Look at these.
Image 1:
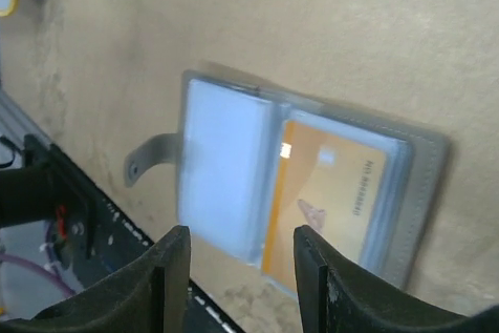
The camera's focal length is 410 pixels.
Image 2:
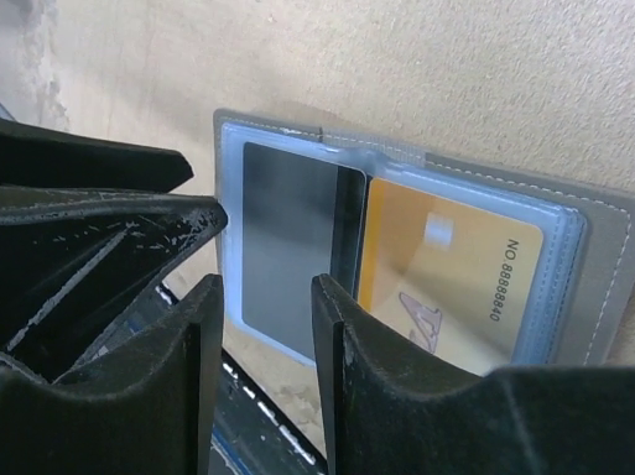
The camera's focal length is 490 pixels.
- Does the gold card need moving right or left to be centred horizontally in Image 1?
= left
